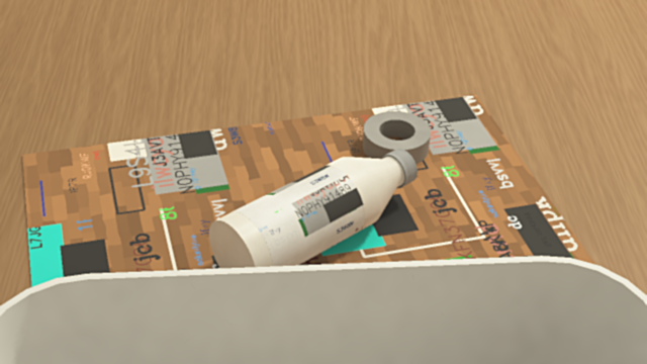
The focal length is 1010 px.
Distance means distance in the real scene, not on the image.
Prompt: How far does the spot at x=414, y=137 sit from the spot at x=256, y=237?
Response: 222 mm

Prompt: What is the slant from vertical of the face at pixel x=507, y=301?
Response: 0 deg

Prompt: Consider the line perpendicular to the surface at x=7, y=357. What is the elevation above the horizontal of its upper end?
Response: 0 deg

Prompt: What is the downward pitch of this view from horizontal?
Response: 38 deg

